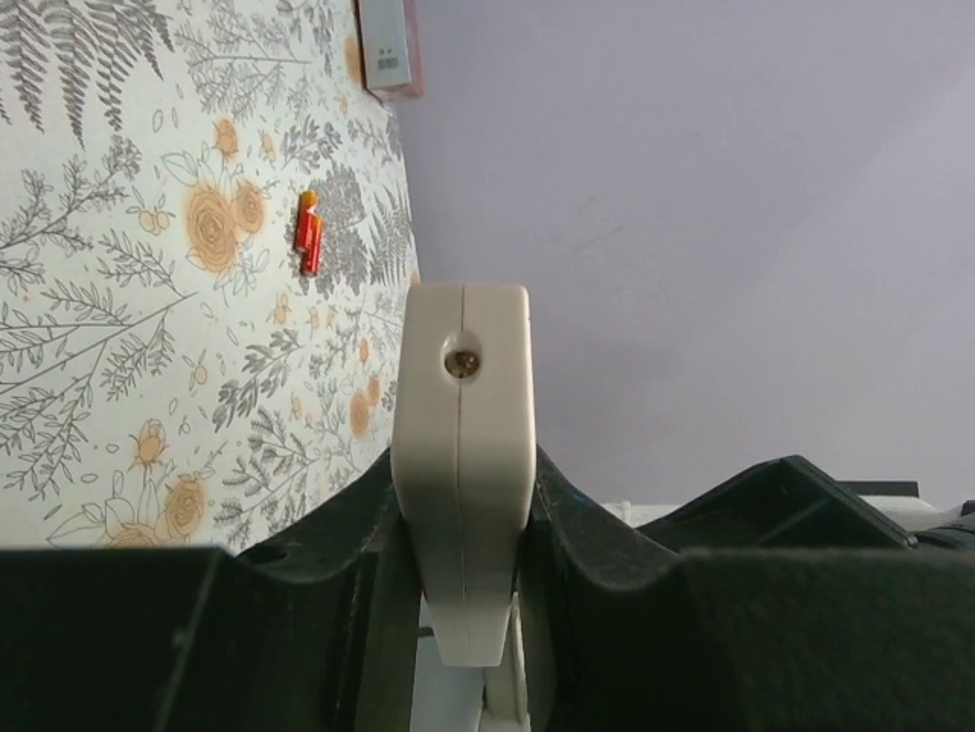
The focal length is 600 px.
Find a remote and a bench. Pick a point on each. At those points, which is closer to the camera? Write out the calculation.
Remote: pixel (460, 459), depth ≈ 8.1 cm
Bench: pixel (139, 351), depth ≈ 25.8 cm
Comparison: 8.1 < 25.8
Closer to the camera: remote
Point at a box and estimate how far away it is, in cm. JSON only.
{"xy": [389, 46], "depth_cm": 51.7}
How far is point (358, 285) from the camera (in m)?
0.507
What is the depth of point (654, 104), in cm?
62.8
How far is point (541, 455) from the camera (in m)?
0.125
